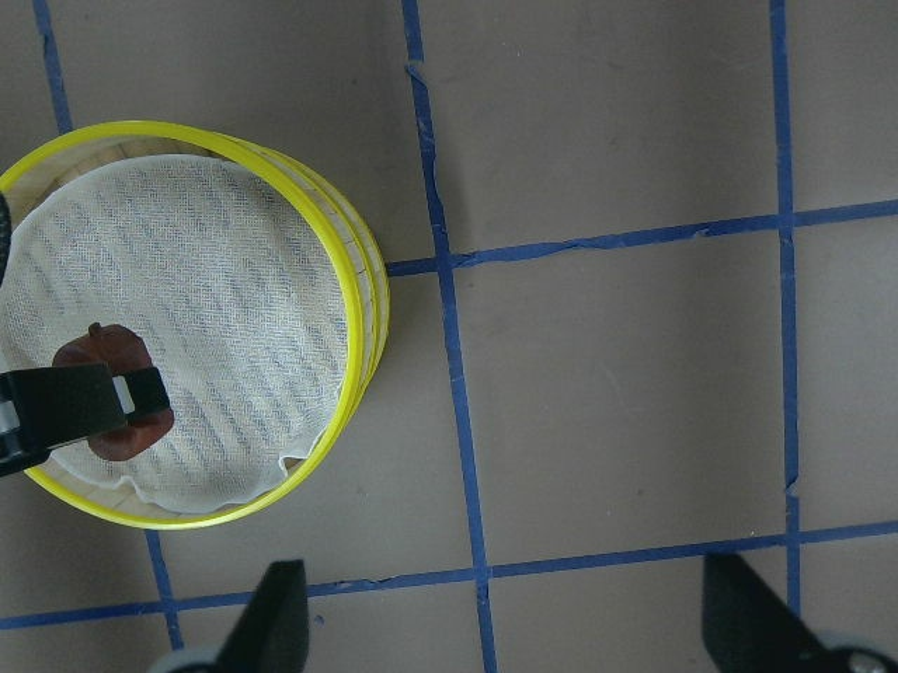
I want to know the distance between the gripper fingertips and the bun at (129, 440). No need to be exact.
The distance from the fingertips to the bun at (129, 440) is 205 mm.
